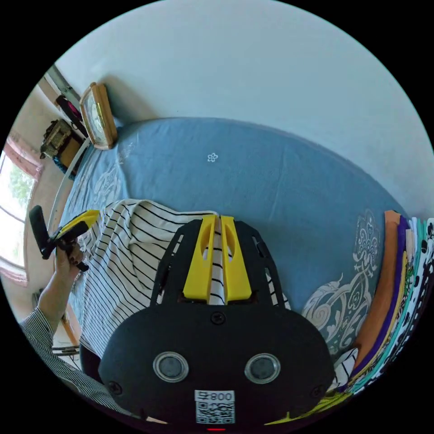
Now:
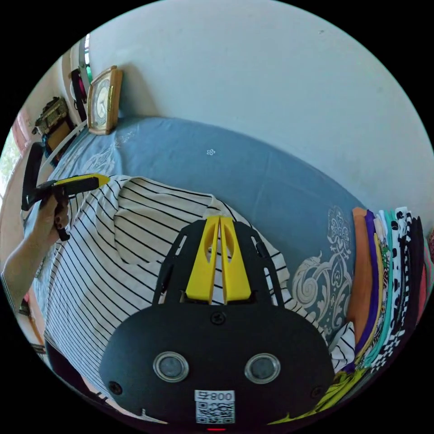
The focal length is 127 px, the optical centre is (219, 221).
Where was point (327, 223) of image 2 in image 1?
[355, 236]
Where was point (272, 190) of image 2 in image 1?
[289, 201]
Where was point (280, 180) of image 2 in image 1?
[300, 185]
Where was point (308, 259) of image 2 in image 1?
[325, 285]
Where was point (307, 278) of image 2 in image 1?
[320, 305]
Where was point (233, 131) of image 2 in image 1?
[239, 122]
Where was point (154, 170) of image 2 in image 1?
[157, 190]
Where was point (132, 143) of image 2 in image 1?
[134, 157]
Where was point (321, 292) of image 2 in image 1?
[333, 317]
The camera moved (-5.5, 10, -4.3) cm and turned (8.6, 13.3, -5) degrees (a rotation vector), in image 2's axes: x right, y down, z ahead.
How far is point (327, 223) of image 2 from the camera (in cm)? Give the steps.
Match in image 1: (355, 236)
Lens distortion: too large to triangulate
Depth by eye ≈ 32.4 cm
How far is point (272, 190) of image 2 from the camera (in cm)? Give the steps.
Match in image 1: (289, 201)
Lens distortion: too large to triangulate
Depth by eye ≈ 35.1 cm
